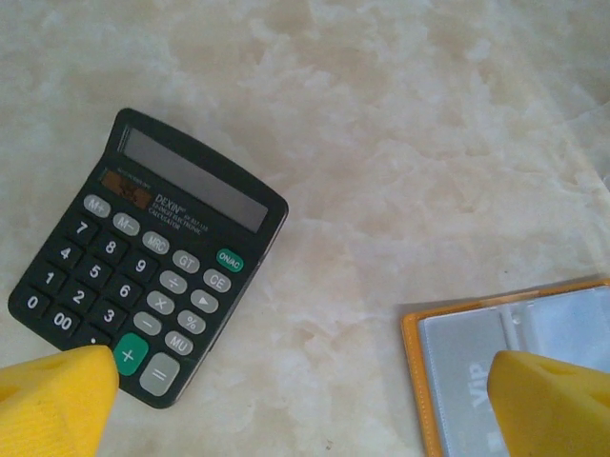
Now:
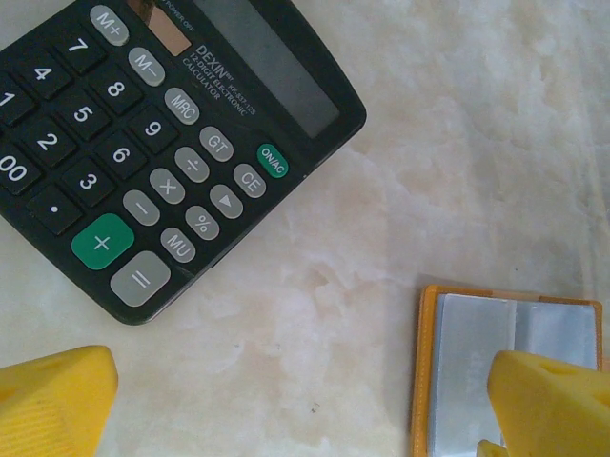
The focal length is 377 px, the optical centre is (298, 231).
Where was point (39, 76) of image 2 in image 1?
[64, 256]
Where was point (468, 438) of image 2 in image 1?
[488, 447]
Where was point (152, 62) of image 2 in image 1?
[129, 220]
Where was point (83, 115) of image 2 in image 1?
[95, 272]
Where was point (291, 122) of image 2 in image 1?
[236, 226]
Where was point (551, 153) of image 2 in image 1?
[515, 148]
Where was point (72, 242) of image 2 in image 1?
hidden
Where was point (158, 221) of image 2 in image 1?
[161, 329]
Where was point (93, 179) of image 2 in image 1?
[112, 313]
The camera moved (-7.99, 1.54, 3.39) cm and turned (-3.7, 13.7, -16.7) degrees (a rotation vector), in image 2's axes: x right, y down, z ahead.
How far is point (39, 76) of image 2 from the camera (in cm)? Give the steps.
Match in image 1: (64, 256)
Lens distortion: small
Without the rotation = (64, 256) rotated by (3.7, -13.7, 16.7) degrees = (-79, 136)
Disparity in x = -79 − 39 = -118 px
Pixels from centre = -79 − 298 = -377 px
Depth = (focal length × move right − pixels from centre × move ahead) ÷ disparity = (377 × (-7.99) − (-377) × 3.39) ÷ (-118) = (-3012.23 − (-1278.03)) ÷ (-118) = -1734.2 ÷ (-118) = 14.7 cm
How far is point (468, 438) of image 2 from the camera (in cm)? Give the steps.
Match in image 1: (488, 447)
Lens distortion: small
Without the rotation = (488, 447) rotated by (3.7, -13.7, 16.7) degrees = (324, 432)
Disparity in x = 324 − 468 = -144 px
Pixels from centre = 324 − 298 = 26 px
Depth = (focal length × move right − pixels from centre × move ahead) ÷ disparity = (377 × (-7.99) − 26 × 3.39) ÷ (-144) = (-3012.23 − 88.14) ÷ (-144) = -3100.37 ÷ (-144) = 21.5 cm
